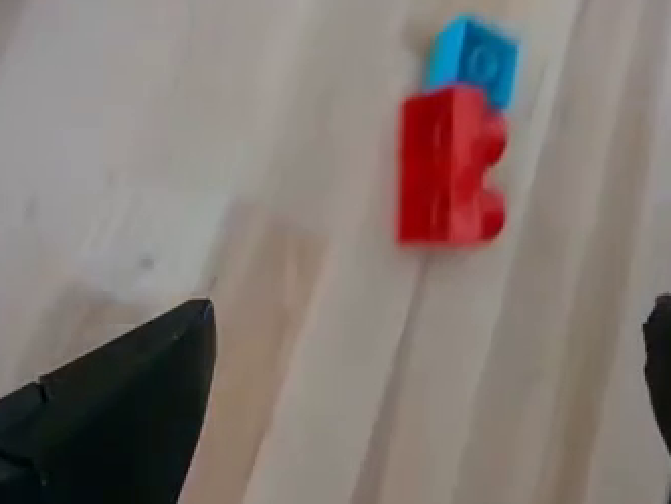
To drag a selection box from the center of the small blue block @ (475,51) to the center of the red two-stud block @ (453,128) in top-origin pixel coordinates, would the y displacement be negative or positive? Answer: positive
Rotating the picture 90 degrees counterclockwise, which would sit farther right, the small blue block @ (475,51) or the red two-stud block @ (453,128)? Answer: the red two-stud block
